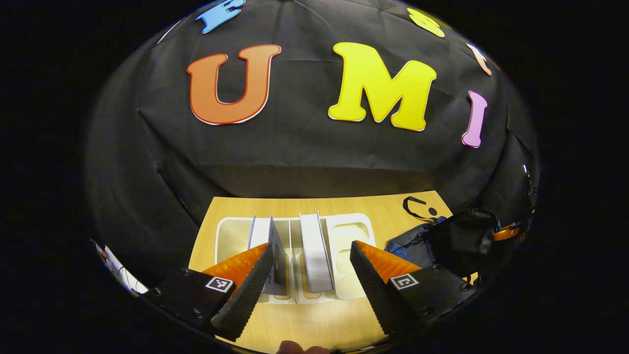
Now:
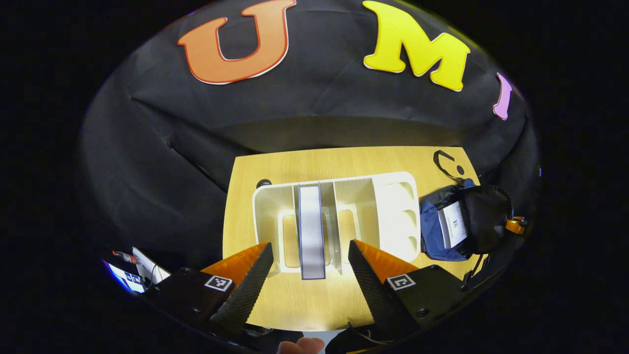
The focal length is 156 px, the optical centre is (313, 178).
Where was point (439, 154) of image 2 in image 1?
[409, 200]
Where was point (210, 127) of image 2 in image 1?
[195, 163]
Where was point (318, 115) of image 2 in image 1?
[288, 165]
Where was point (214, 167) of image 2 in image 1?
[193, 203]
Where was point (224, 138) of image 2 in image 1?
[206, 177]
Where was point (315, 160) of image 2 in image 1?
[284, 207]
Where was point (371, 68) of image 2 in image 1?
[334, 118]
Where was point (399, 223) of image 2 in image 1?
hidden
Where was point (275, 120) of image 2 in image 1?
[251, 167]
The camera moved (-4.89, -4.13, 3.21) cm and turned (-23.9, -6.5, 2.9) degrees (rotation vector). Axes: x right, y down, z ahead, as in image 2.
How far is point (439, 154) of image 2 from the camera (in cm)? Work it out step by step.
In image 1: (409, 200)
Lens distortion: too large to triangulate
Depth ~ 53.3 cm
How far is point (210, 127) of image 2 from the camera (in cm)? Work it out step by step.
In image 1: (195, 163)
Lens distortion: too large to triangulate
Depth ~ 38.6 cm
